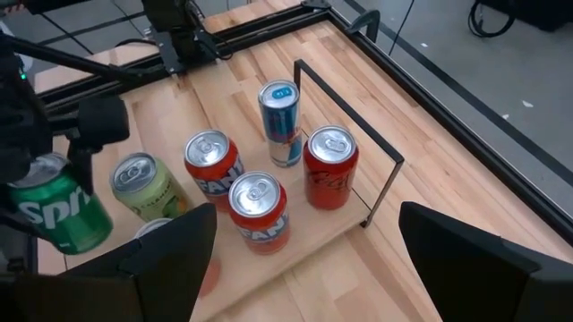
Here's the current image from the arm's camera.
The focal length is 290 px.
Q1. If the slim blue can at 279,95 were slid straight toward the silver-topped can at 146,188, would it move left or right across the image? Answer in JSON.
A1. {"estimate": "left"}

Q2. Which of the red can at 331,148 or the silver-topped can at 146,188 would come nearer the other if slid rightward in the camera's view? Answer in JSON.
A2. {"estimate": "the silver-topped can"}

